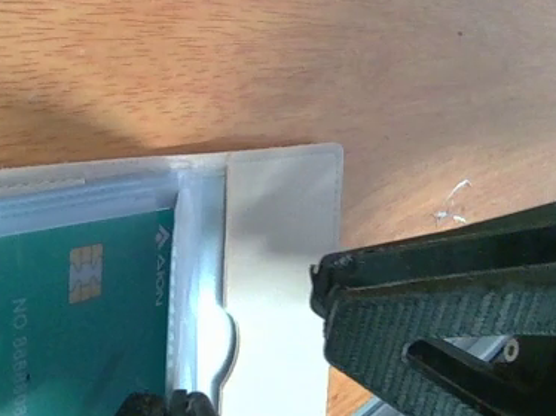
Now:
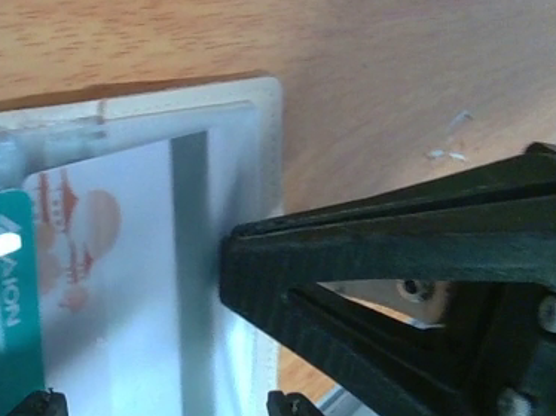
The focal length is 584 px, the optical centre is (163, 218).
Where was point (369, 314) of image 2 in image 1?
moved
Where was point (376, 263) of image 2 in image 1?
moved
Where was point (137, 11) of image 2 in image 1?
[231, 91]
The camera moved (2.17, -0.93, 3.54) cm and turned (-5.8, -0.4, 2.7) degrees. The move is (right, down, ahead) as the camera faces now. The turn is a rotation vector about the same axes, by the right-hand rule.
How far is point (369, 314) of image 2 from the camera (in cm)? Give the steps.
Same point in image 1: it moved, so can't triangulate
Estimated depth ~ 13.7 cm
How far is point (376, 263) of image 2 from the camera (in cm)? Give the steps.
Same point in image 1: it moved, so can't triangulate
Estimated depth ~ 11.5 cm
